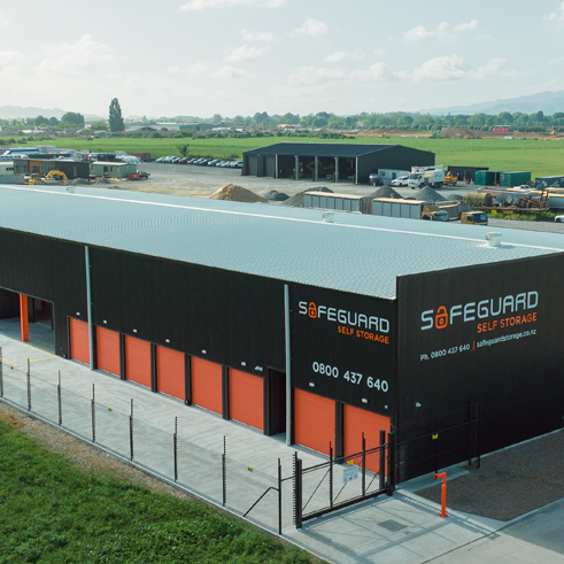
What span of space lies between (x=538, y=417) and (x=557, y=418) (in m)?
1.24

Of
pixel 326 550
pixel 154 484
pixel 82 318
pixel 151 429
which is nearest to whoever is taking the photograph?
pixel 326 550

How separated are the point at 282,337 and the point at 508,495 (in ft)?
30.5

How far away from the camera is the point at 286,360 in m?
31.6

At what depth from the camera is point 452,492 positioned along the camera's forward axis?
90.1ft

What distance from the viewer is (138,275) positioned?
38.6 meters

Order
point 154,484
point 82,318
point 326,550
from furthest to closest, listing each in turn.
point 82,318, point 154,484, point 326,550

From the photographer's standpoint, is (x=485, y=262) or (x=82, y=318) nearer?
(x=485, y=262)

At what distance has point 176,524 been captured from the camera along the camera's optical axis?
79.2 feet

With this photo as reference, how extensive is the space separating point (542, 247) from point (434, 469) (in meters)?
9.93

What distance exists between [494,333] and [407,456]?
5268mm

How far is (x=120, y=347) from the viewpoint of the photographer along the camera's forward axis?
39.8 meters

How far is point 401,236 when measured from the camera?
123 ft

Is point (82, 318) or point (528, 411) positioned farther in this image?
point (82, 318)

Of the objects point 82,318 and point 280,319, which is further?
point 82,318

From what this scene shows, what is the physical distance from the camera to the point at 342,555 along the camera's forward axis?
2304cm

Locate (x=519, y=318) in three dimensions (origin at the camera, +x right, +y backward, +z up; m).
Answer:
(7.95, -31.17, -1.25)

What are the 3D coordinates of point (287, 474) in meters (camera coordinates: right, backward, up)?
(0.19, -28.90, -6.14)

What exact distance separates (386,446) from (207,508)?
18.8ft

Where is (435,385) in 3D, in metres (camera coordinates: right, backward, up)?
(4.82, -28.88, -3.25)

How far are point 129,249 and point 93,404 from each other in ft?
28.3

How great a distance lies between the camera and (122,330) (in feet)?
130

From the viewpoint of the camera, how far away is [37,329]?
1960 inches
